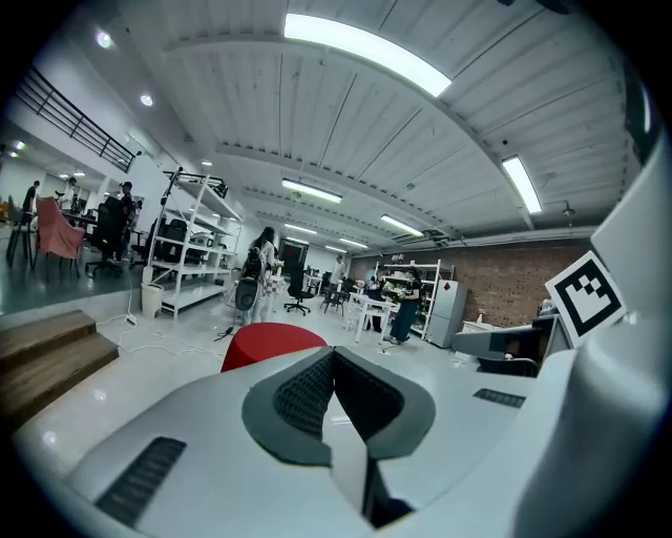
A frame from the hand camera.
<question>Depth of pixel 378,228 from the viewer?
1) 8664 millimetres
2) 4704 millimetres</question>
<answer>2) 4704 millimetres</answer>
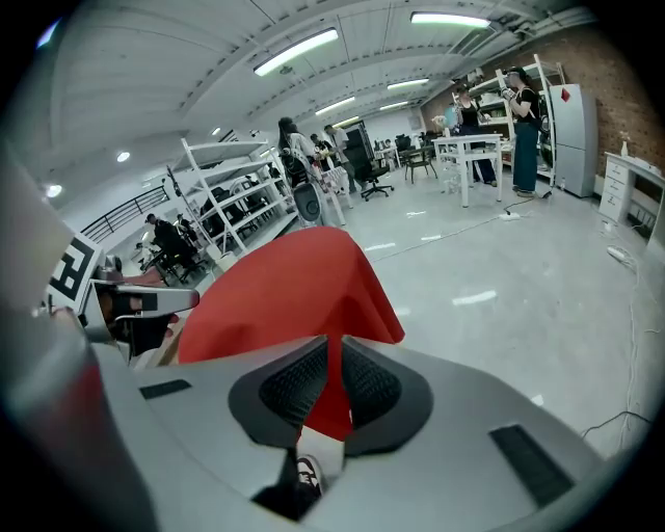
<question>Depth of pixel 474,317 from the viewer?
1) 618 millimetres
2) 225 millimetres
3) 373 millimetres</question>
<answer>1) 618 millimetres</answer>
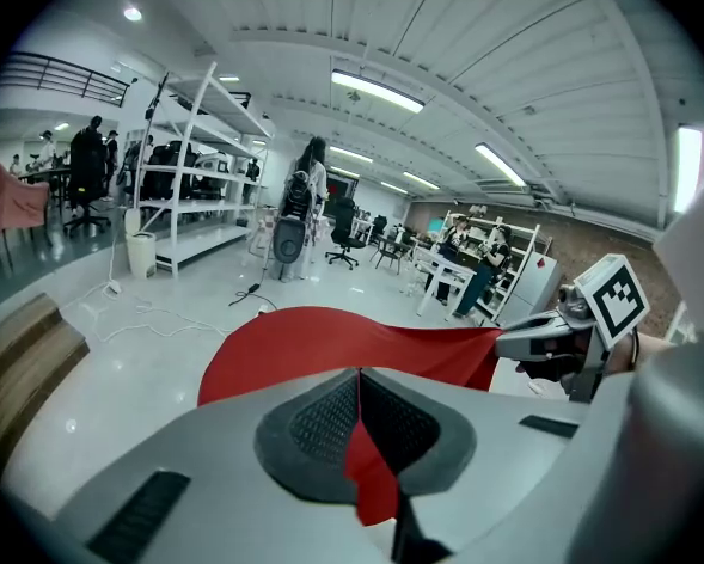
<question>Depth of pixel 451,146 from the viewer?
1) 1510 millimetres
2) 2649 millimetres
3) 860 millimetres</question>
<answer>2) 2649 millimetres</answer>
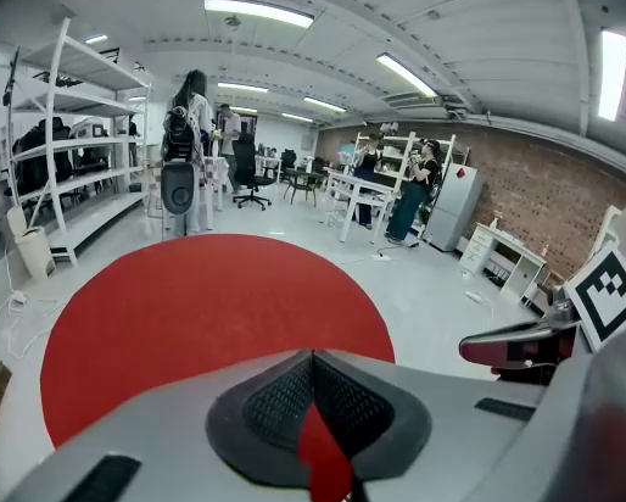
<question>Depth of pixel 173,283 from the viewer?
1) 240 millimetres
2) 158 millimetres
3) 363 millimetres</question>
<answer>1) 240 millimetres</answer>
